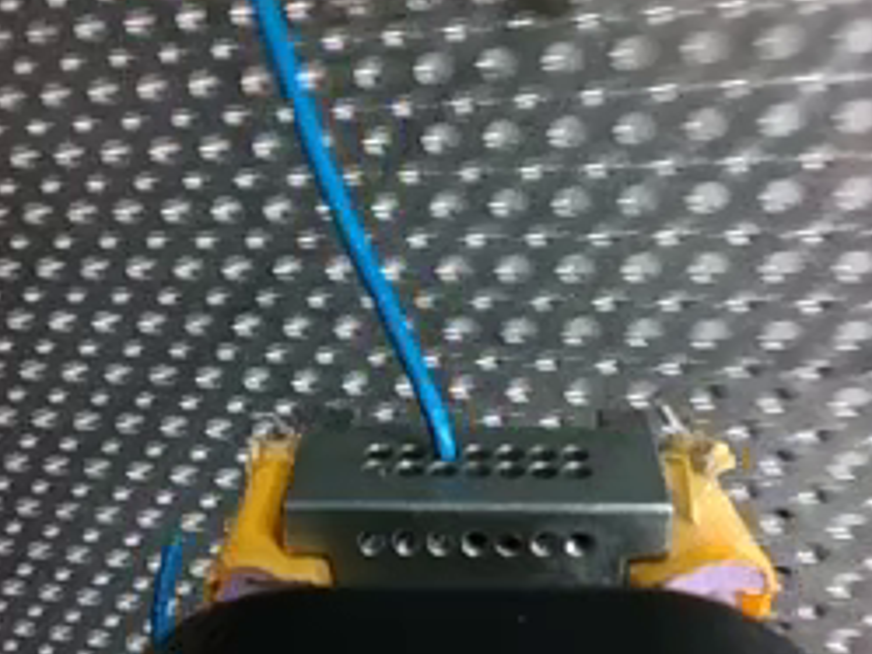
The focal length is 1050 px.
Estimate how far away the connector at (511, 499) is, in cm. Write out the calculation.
Actual size ≈ 4.4 cm
Endpoints: (278, 503), (670, 497)
Size in pixels = √((670 − 278)² + (503 − 497)²) = 392 px
Depth = focal length × actual size ÷ size in pixels = 1050 × 4.4 ÷ 392 = 11.8 cm
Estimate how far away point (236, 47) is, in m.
0.334
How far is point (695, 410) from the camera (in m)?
0.325
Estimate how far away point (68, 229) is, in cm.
38.1
